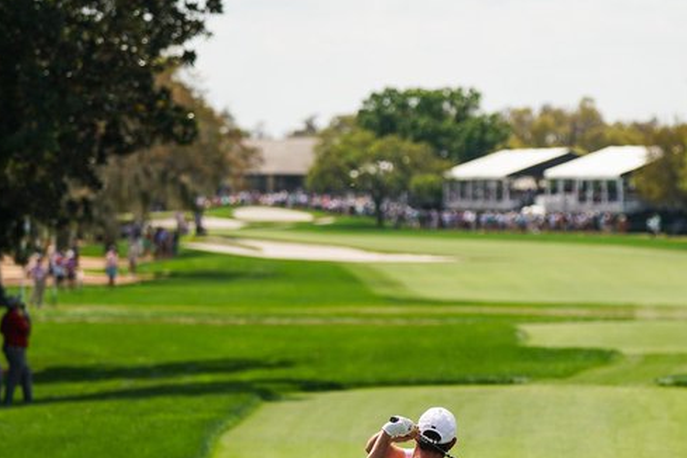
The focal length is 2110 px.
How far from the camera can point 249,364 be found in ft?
163

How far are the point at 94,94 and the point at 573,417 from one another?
12798 millimetres

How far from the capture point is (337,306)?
2922 inches

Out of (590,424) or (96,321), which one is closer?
(590,424)

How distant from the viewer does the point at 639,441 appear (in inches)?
1204

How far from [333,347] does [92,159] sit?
8459 mm

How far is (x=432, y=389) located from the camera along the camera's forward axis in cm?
4098

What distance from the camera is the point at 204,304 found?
75067 mm

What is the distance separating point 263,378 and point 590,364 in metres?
7.67

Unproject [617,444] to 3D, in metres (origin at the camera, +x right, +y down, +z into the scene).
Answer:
(3.96, 3.12, 30.29)

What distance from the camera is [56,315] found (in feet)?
223

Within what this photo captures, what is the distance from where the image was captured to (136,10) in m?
44.4

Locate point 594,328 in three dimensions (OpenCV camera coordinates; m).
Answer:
(7.04, 2.77, 58.81)

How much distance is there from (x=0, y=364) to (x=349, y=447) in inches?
515

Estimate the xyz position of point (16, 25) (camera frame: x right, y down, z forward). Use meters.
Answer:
(-5.85, -3.63, 38.65)

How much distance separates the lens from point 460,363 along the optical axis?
48151 millimetres

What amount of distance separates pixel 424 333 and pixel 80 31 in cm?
1872

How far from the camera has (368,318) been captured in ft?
222

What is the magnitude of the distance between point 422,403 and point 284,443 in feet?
20.0
